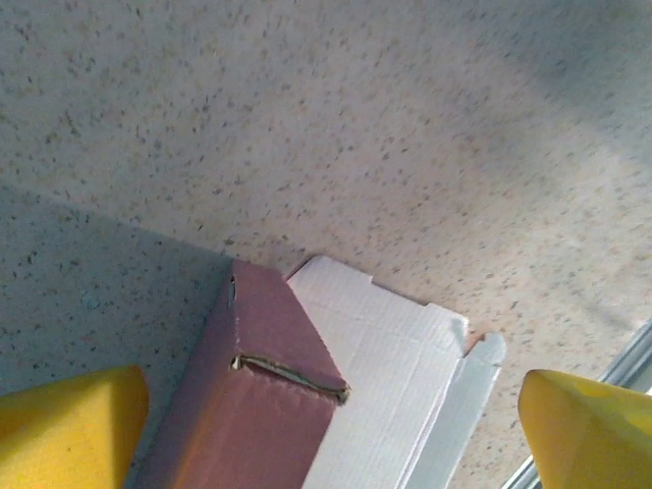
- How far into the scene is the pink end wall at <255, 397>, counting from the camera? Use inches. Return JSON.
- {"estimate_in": 3.4}
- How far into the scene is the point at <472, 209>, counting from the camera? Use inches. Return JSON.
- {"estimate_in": 9.4}
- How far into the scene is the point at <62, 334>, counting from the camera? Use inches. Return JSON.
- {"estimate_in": 7.5}
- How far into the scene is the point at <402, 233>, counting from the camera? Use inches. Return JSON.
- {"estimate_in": 9.1}
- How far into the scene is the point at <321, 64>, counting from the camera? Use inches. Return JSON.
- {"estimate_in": 8.1}
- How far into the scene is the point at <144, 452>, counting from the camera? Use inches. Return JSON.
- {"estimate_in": 8.2}
